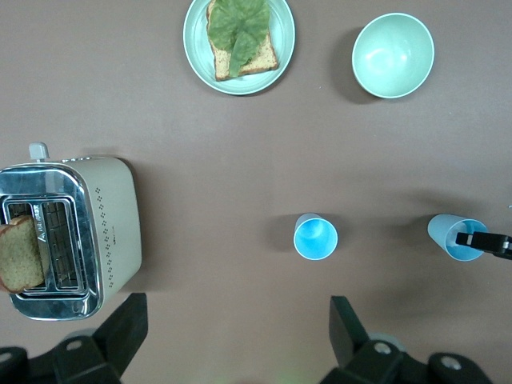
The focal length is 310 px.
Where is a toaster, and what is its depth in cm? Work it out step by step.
Pixel: (81, 200)
Endpoints: (65, 159), (77, 319)
Span in pixels = sqrt((77 - 65)^2 + (319 - 159)^2) = 160 px
Physical span ≈ 25.8 cm
Depth = focal length * physical span / span in pixels = 310 * 25.8 / 160 = 50.0 cm
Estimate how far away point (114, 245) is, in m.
0.520
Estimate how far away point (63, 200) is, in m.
0.457
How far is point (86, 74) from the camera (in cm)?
59.2
